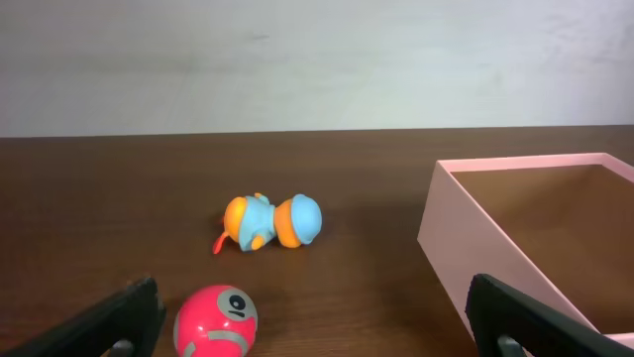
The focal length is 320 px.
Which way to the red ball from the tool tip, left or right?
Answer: left
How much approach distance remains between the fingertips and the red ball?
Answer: approximately 81mm
